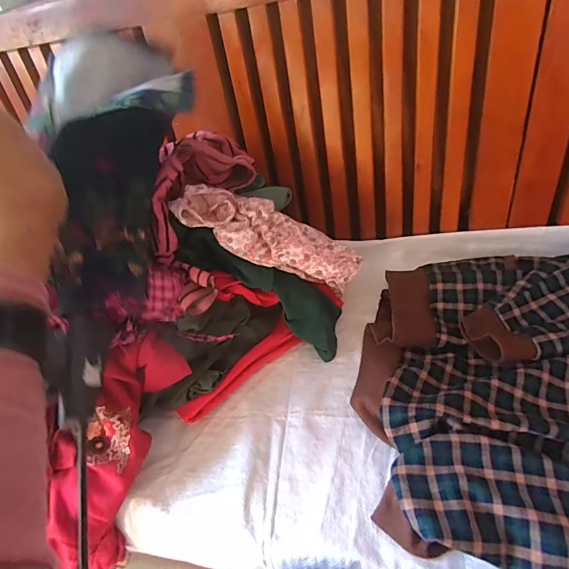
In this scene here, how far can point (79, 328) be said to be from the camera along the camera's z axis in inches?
20.05

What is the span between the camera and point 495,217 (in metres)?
0.645

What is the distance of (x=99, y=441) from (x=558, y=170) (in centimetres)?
71.9

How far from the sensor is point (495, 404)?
0.470 meters

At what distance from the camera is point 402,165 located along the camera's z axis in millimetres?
635

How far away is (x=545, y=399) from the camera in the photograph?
48.4 centimetres

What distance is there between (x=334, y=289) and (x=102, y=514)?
1.394 feet

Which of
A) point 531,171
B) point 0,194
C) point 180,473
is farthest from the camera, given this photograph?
point 531,171

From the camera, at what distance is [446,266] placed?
64.9cm

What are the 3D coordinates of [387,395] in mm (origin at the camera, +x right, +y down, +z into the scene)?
(122, 131, 481)

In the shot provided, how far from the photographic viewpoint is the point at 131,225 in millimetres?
520

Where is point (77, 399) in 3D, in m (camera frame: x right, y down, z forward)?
(-0.131, 0.073, 0.258)

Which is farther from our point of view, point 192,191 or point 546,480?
point 192,191

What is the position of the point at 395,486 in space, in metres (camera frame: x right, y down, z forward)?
(0.113, 0.206, 0.414)

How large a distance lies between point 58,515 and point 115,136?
444mm

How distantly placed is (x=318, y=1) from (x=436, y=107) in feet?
0.696

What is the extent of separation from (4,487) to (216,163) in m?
0.464

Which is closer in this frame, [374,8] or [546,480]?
[546,480]

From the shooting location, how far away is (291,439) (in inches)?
20.46

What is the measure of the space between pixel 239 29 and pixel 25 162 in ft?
1.363

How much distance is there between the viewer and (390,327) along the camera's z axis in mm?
588

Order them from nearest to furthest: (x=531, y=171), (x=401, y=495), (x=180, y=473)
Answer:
(x=401, y=495), (x=180, y=473), (x=531, y=171)

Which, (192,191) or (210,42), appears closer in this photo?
(192,191)
